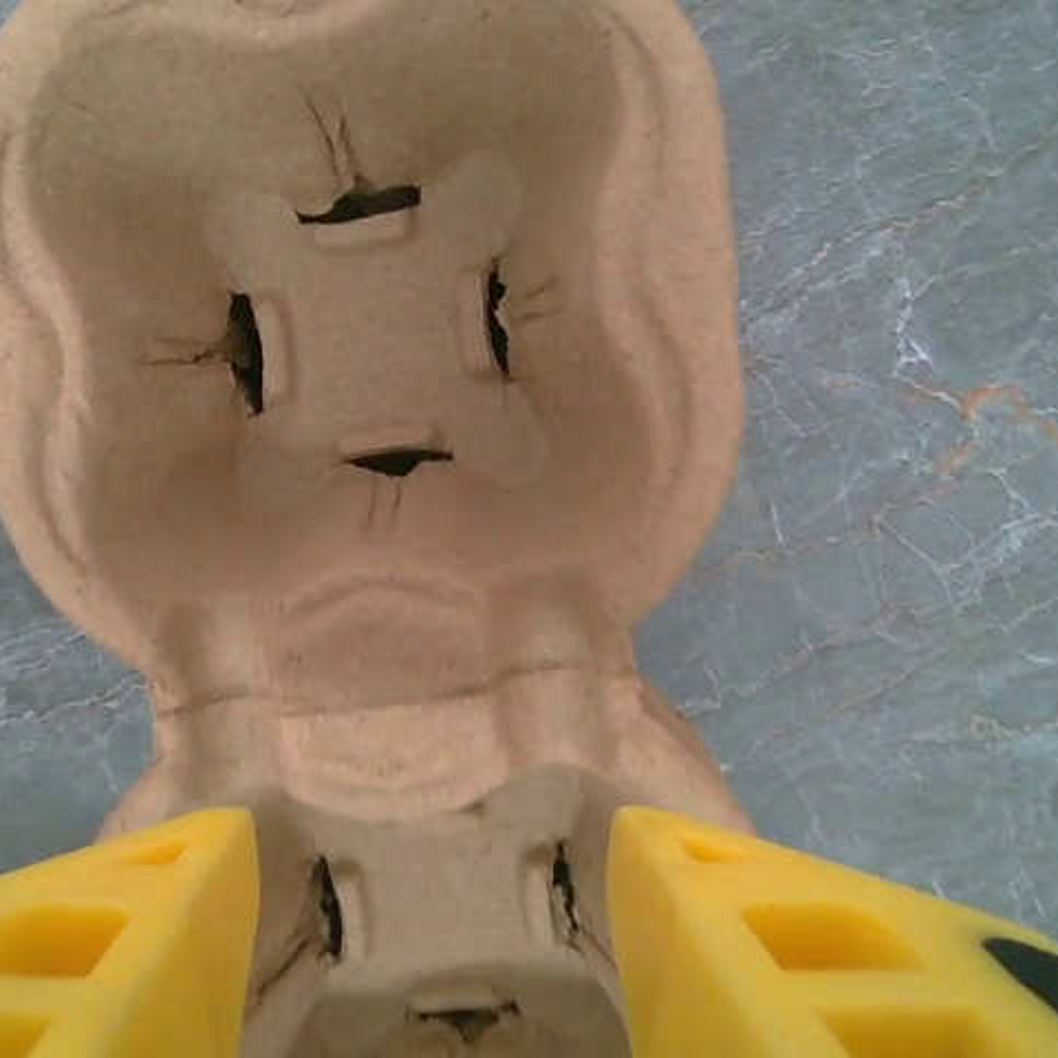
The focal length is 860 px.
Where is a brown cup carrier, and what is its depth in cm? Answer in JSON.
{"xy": [344, 292], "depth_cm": 15.8}
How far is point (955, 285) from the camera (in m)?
0.222
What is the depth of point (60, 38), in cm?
11.6
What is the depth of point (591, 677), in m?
0.123
